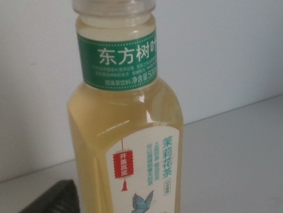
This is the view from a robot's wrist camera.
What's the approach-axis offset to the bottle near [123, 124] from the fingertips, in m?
Approx. 0.067 m.
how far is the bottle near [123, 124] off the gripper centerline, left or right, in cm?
3.2 cm to the left, roughly.
